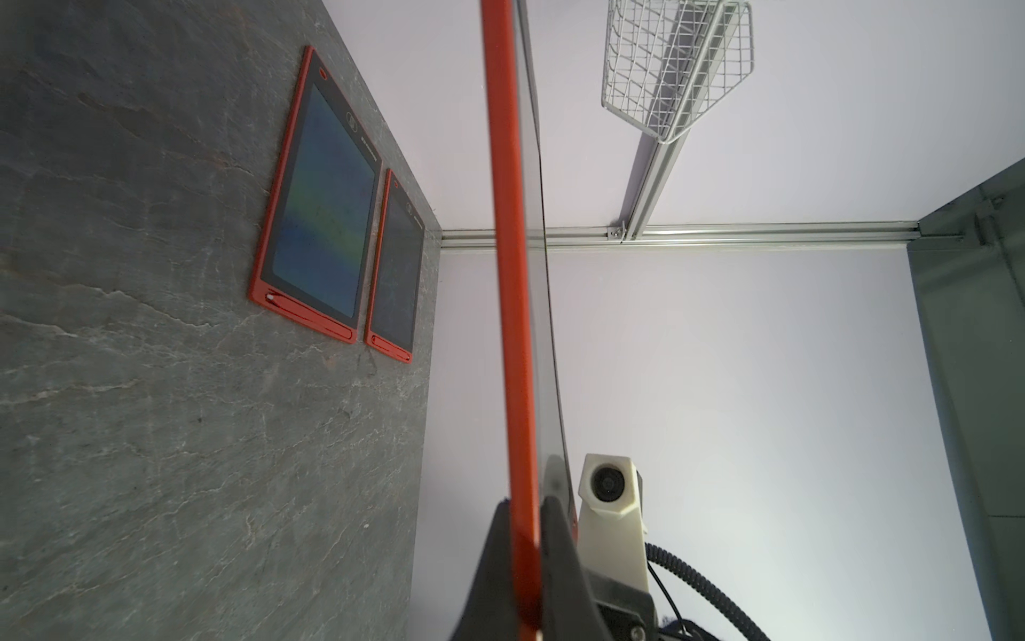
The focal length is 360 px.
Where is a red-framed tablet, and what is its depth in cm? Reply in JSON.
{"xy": [315, 241], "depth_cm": 32.7}
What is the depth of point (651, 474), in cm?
66.5
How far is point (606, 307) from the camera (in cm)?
74.4
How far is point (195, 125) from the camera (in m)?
0.22
